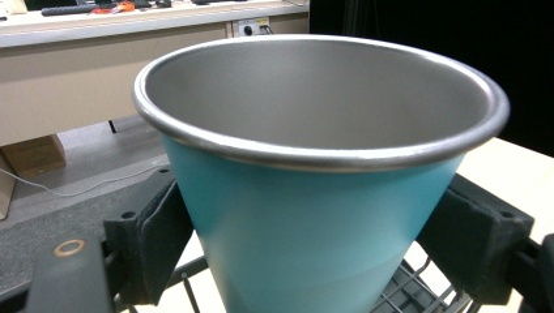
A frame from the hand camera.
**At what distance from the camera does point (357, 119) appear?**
Point (357, 119) sits about 4.2 in away.

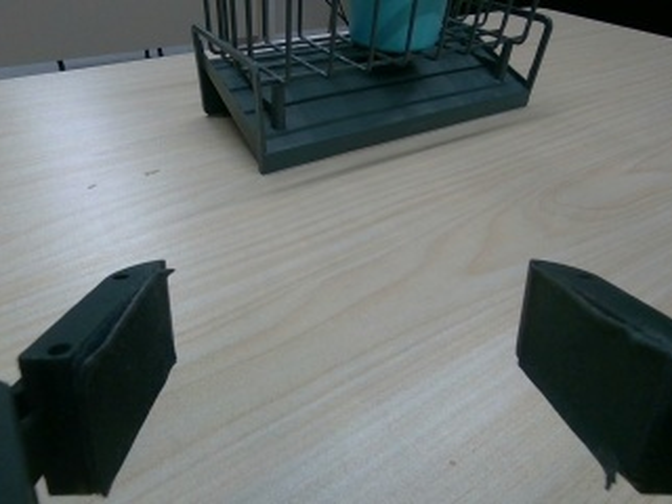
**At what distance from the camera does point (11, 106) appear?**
Point (11, 106) sits about 12.5 in away.

